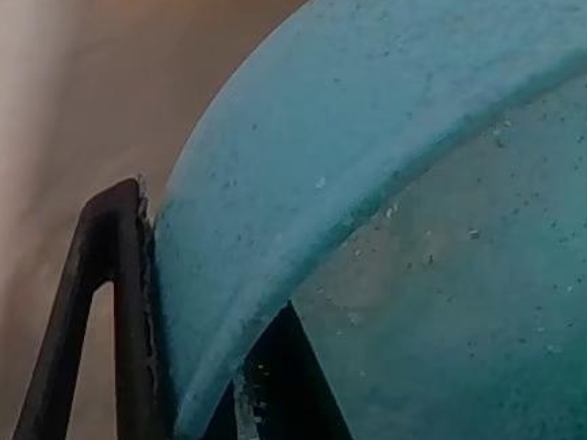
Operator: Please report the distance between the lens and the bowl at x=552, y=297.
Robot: 18.7 cm
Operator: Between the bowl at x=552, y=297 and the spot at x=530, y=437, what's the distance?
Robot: 3.0 cm
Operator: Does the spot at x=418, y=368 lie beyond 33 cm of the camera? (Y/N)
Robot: N
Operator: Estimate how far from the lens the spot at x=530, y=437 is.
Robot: 19.4 cm
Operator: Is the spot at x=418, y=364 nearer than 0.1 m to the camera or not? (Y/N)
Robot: N
